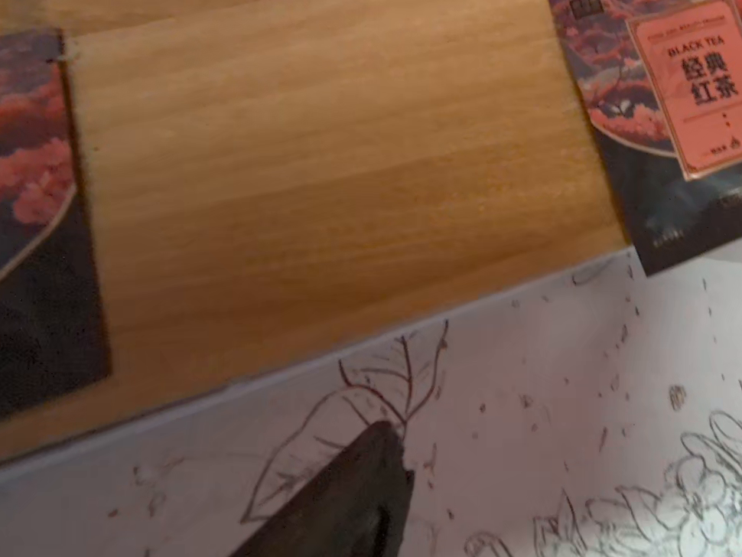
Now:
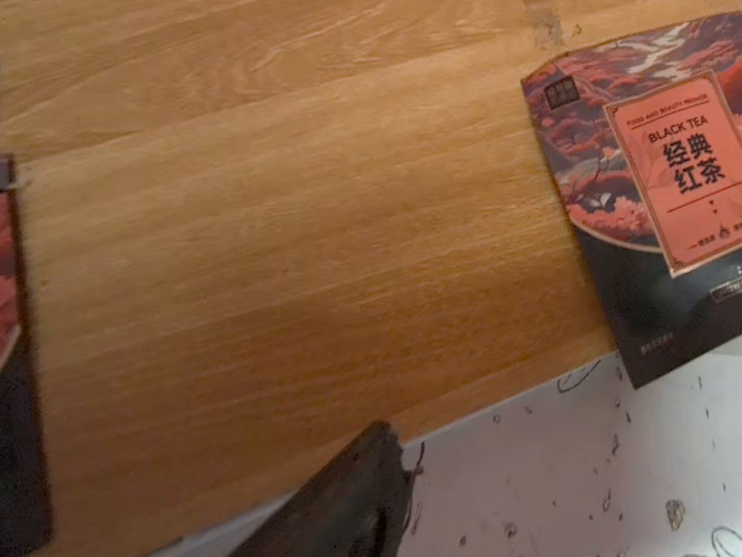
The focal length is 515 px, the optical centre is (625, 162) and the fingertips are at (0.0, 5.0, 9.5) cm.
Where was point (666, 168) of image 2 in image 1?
[684, 81]
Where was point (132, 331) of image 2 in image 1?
[180, 197]
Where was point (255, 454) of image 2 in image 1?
[296, 313]
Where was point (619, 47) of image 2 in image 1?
out of view
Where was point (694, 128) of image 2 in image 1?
[711, 46]
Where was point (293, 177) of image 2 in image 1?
[329, 67]
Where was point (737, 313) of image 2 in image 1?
out of view
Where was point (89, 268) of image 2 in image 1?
[138, 138]
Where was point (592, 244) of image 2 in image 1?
[611, 146]
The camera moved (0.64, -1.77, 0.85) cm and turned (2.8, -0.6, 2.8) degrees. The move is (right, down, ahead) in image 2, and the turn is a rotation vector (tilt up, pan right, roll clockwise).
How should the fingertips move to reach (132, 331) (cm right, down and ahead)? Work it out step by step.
Same point in image 1: (180, 197)
Lens distortion: small, but non-square pixels can throw off triangulation
Estimated depth ≈ 12.4 cm
Right of the camera ≈ -11.9 cm
Down from the camera ≈ 3.8 cm
From the fingertips = (right, down, depth) - fingertips = (-11.9, 3.8, 12.4) - (0.0, 5.0, 9.5) = (-11.9, -1.2, 2.9) cm
Between the fingers? no
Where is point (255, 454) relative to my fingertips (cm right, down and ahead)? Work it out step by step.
Same point in image 1: (296, 313)
Lens distortion: small
Corrected for the turn = (296, 313) rotated by (-2.8, 0.6, -2.8) degrees = (307, 356)
Shift in y = 356 - 454 = -98 px
Pixels from centre = 356 - 162 = 194 px
Depth = (focal length * move down - pixels from centre * move ahead) / shift = (515 * (-1.77) - 194 * 0.85) / (-98) = (-911.55 - 164.9) / (-98) = -1076.45 / (-98) = 11.0 cm
Right of the camera ≈ -7.9 cm
Down from the camera ≈ 5.9 cm
From the fingertips = (right, down, depth) - fingertips = (-7.9, 5.9, 11.0) - (0.0, 5.0, 9.5) = (-7.9, 0.9, 1.5) cm
Between the fingers? no
